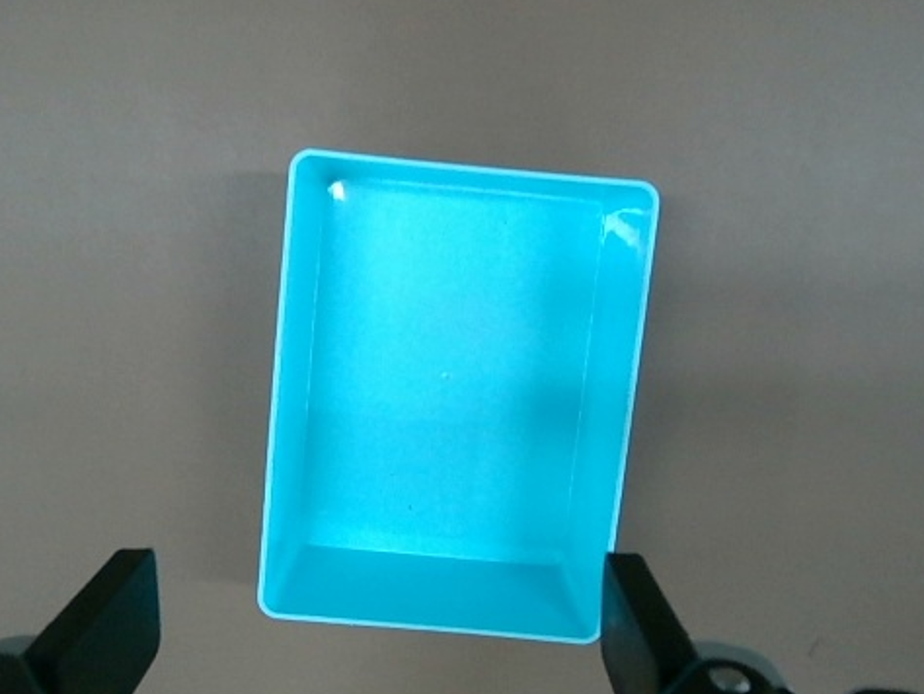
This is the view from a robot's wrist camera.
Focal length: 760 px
Query: Left or right of the gripper: the blue container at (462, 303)? Return JSON.
Result: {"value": "right"}
Query: In the eye-in-hand camera, how far vertically is the blue container from the gripper's approach line? (in millimeters) Return JSON. Count down as positive.
Result: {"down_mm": -30}
Query: What's the remaining forward stroke to the blue container? (in millimeters) Return JSON.
Result: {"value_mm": 442}
